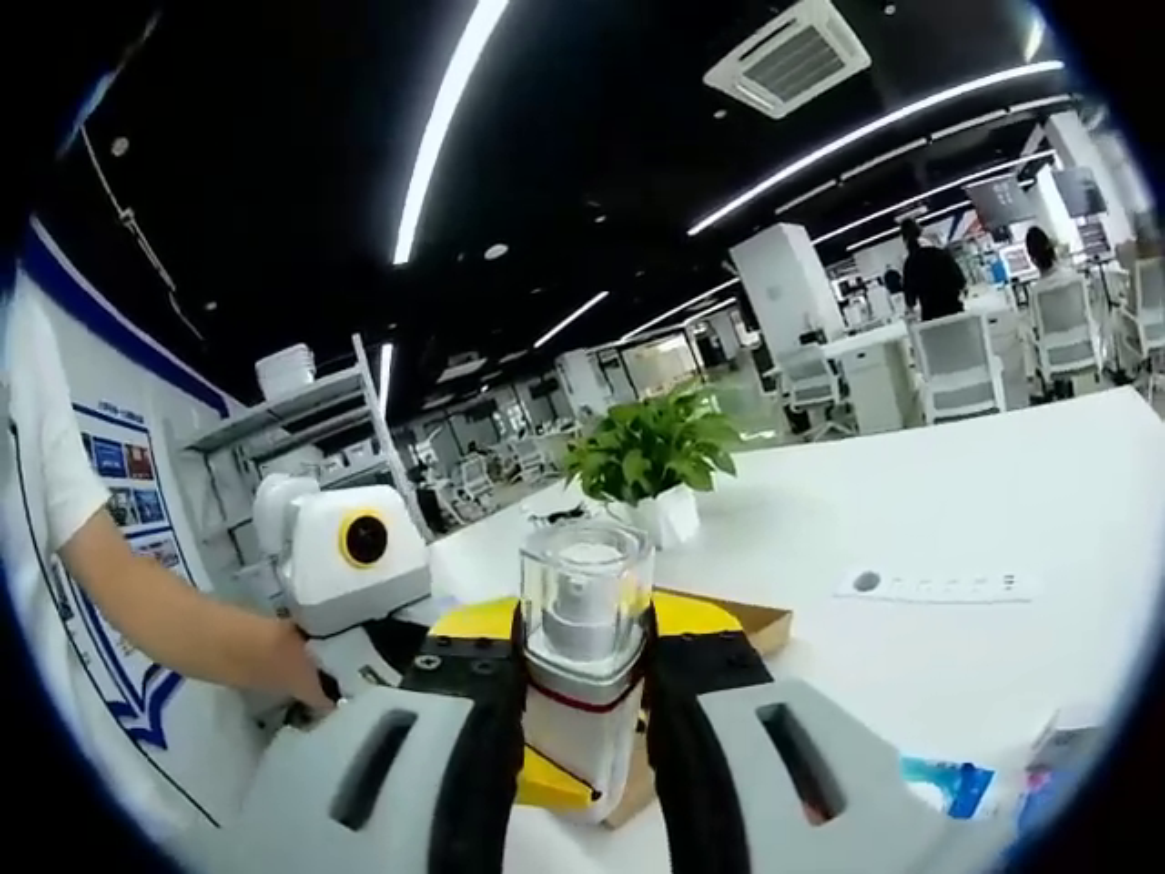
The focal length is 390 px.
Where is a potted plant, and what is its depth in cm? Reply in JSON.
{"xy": [652, 454], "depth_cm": 73.2}
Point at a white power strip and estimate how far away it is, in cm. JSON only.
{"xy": [871, 583], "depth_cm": 37.3}
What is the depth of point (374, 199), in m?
1.77
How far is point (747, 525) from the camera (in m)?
0.71
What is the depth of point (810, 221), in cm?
455.4
